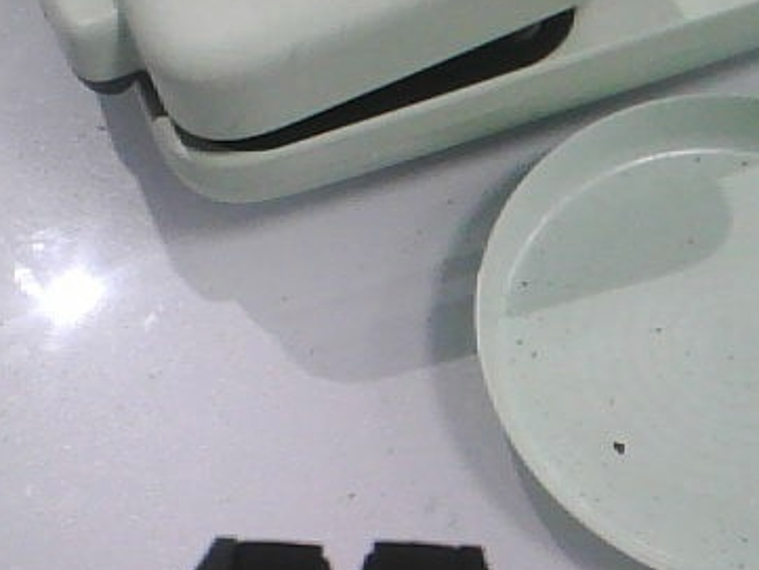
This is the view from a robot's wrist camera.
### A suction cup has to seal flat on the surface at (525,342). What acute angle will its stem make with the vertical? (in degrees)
~1 degree

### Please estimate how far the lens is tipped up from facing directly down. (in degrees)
~28 degrees

